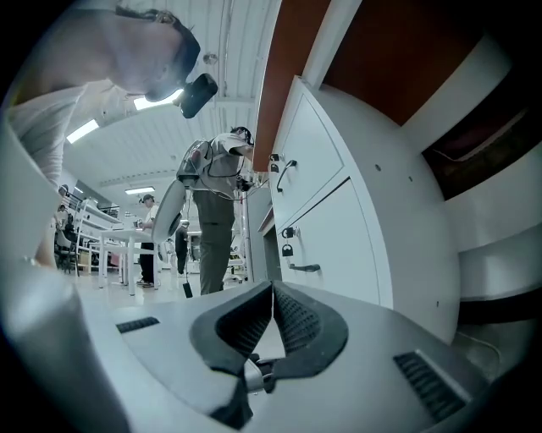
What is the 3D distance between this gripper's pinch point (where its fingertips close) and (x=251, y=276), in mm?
1700

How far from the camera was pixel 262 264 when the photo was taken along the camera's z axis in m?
1.634

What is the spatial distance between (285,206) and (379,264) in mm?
242

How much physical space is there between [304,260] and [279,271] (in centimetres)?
124.6

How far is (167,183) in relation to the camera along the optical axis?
3.277 m

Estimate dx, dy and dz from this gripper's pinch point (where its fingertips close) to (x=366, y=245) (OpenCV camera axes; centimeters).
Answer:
(9.3, -2.7, -0.7)

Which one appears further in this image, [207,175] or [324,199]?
[207,175]

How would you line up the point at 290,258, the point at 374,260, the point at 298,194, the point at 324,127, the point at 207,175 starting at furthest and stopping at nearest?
the point at 207,175 > the point at 290,258 > the point at 298,194 > the point at 324,127 > the point at 374,260

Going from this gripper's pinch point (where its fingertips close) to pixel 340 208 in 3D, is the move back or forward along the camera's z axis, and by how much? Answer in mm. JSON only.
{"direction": "forward", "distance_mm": 24}

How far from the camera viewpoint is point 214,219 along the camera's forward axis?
0.744 m

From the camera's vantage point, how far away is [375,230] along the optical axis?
8.9 cm

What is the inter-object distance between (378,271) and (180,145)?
3.633 m

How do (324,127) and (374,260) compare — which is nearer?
(374,260)

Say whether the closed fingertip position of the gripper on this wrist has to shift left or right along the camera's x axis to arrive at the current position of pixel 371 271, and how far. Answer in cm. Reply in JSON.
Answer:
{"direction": "right", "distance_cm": 9.6}

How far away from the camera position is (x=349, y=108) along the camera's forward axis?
0.475 ft

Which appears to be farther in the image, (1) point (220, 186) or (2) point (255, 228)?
(2) point (255, 228)

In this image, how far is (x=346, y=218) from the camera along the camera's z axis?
0.123 m

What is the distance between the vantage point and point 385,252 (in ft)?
0.260

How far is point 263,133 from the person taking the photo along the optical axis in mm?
334

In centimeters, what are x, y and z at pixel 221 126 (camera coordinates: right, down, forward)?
(-102.8, -186.3, 221.5)

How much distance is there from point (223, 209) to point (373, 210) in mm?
794

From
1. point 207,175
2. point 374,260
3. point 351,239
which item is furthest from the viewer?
point 207,175

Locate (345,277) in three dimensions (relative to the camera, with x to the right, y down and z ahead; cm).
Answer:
(8.2, 6.9, 12.4)

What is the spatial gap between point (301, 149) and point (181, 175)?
85.7 centimetres

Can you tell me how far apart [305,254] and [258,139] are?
346 millimetres

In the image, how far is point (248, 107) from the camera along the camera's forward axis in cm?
177.5

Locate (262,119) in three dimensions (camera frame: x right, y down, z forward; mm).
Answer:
(-22, -257, 290)
